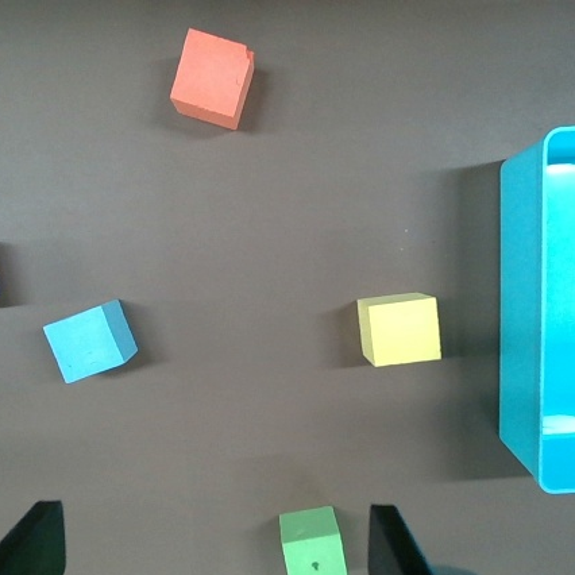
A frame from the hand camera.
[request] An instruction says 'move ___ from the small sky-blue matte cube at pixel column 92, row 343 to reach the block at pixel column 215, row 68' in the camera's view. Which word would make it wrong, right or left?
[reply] left
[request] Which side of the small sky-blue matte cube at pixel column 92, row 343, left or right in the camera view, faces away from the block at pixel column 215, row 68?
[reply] left
